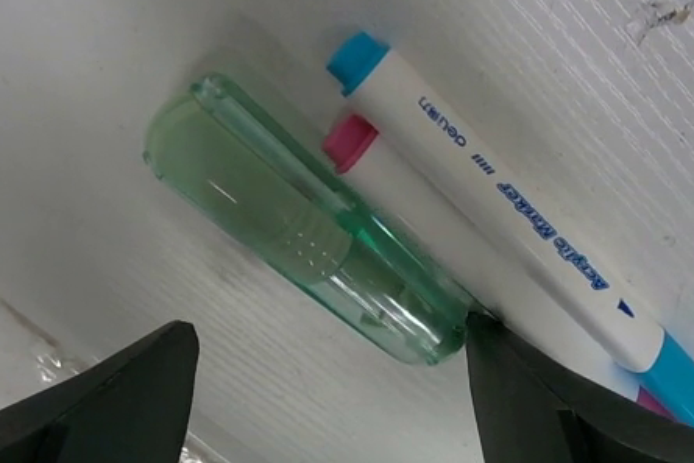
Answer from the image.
If this photo were rotated 180 degrees, which would then sit nearer the top edge, the pink cap at [351, 137] or the blue cap at [357, 56]? the pink cap
Rejecting the object shown higher in the frame, which of the pink cap at [351, 137] or the blue cap at [357, 56] would be chosen? the pink cap
